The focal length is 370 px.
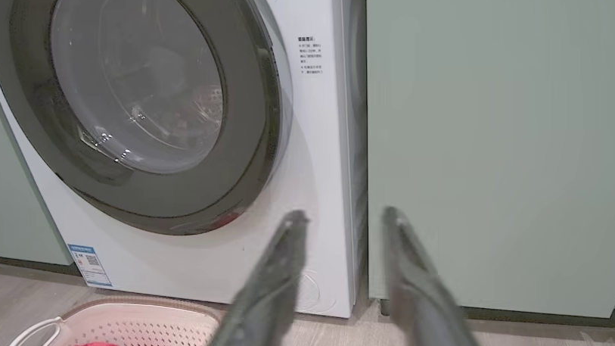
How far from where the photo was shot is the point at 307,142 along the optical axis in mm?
539

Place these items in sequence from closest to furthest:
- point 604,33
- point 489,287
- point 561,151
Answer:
point 604,33
point 561,151
point 489,287

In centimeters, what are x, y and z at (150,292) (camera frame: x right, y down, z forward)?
(-32.9, 25.3, 81.1)

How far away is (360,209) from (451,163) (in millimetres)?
181

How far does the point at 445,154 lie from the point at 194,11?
1.243 ft

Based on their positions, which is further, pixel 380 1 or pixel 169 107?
pixel 169 107

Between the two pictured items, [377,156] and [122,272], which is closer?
[377,156]

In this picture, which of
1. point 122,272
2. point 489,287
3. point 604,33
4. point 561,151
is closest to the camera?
point 604,33

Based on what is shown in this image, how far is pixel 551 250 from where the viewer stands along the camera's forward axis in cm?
53.3

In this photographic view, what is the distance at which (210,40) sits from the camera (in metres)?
0.473

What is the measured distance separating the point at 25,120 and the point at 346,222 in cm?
54.7

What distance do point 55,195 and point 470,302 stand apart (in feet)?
2.587

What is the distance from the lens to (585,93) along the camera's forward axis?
1.385 ft

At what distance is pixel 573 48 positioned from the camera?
1.323 feet

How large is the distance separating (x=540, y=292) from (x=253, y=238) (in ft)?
1.598

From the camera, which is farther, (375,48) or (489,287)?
(489,287)

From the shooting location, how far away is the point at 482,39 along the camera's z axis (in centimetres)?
42.3

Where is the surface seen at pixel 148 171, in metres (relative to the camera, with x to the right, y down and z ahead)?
(-0.266, -0.002, 0.645)

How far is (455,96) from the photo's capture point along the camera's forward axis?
1.511 ft

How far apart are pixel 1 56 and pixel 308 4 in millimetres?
485

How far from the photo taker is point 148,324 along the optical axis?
633 mm

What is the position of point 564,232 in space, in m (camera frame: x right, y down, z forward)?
(0.379, 0.090, 0.513)

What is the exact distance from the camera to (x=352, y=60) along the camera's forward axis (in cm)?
48.3
